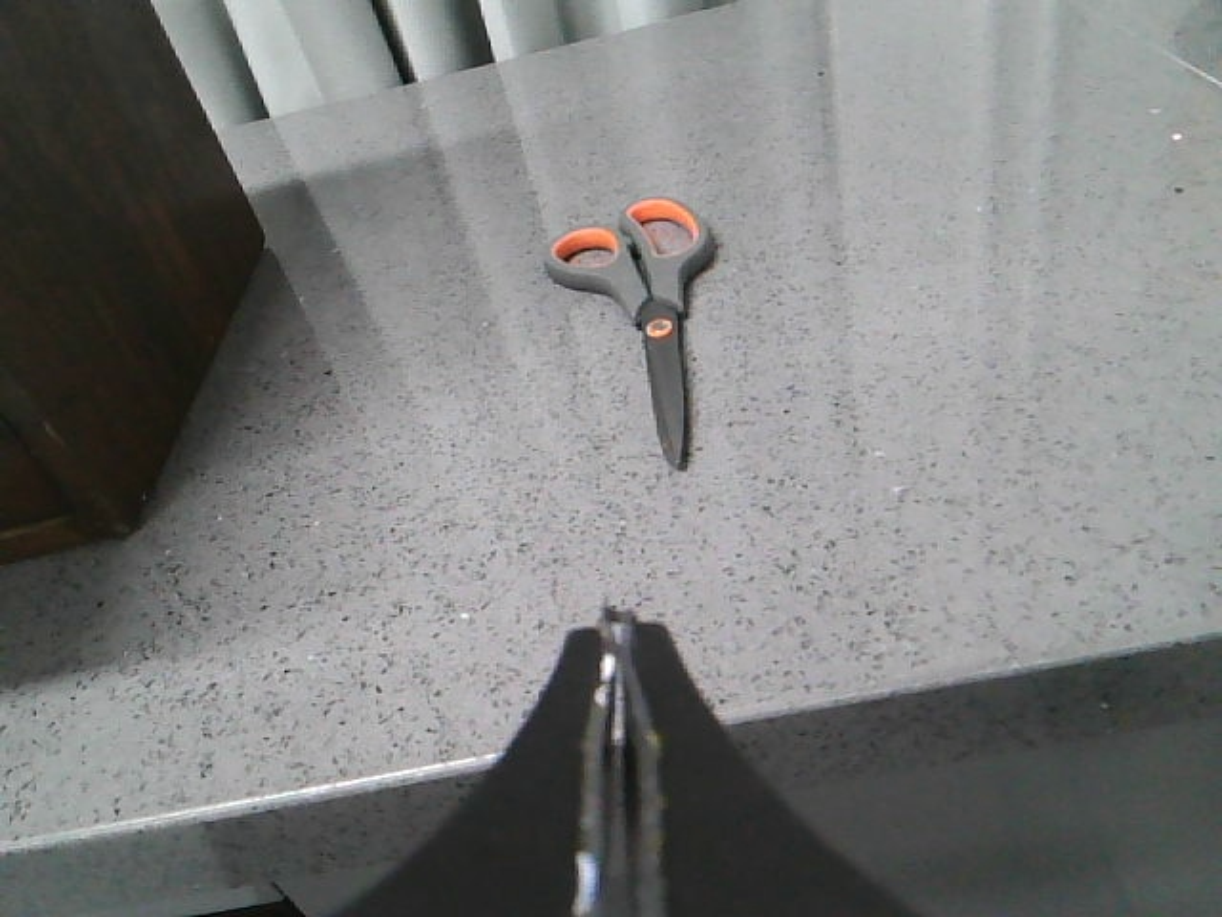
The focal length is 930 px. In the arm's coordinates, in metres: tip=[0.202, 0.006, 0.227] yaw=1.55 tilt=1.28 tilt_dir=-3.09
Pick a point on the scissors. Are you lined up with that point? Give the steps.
Scissors: pixel (642, 262)
Going straight down, the gripper lands: below the image
Gap right in the image ≈ -0.008 m
Gap up in the image ≈ 0.319 m
Image right, in the arm's axes = (cos(yaw), sin(yaw)) = (cos(1.55), sin(1.55)) = (0.021, 1.000)
Image up, in the arm's axes = (-sin(yaw), cos(yaw)) = (-1.000, 0.021)
Move = gap right × image right + gap up × image up = -0.008 × (0.021, 1.000) + 0.319 × (-1.000, 0.021) = (-0.319, -0.001) m
Goal = tip + move = (0.202, 0.006) + (-0.319, -0.001) = (-0.117, 0.005) m
Length of the move = √((-0.319)² + (-0.001)²) = 0.319 m
Lined up (within 0.02 m)? 0.319 ≥ 0.02, so no
